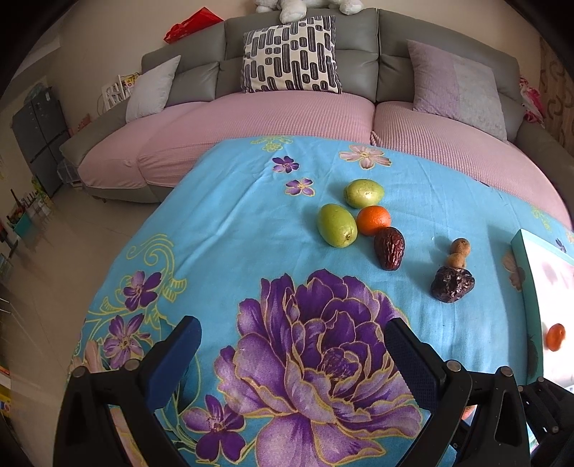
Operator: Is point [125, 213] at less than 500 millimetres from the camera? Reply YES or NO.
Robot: NO
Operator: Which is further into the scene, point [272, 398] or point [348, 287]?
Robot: point [348, 287]
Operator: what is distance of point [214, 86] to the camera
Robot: about 859 millimetres
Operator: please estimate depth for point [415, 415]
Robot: about 122 millimetres
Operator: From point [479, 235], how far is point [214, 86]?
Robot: about 1249 millimetres
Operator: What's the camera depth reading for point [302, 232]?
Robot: about 244 millimetres
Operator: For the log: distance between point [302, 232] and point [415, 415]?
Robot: about 216 millimetres
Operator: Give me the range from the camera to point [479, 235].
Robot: about 224 millimetres
